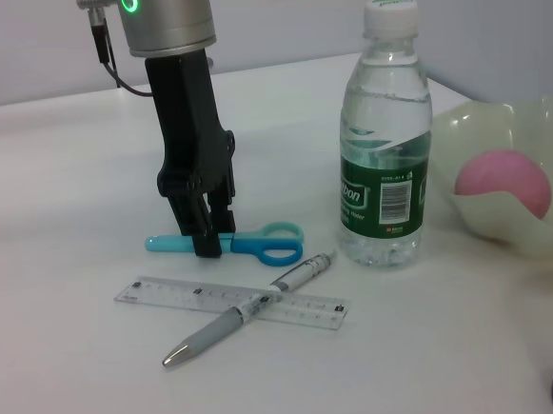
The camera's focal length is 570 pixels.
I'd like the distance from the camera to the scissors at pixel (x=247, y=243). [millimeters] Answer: Roughly 443 millimeters.
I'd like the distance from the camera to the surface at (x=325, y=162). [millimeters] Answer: Roughly 574 millimeters.
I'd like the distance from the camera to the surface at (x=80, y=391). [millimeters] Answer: Roughly 332 millimeters.
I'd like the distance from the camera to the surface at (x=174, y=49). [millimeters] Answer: Roughly 351 millimeters.
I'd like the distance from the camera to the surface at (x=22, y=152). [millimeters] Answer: Roughly 628 millimeters.
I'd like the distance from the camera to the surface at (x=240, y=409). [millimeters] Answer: Roughly 314 millimeters.
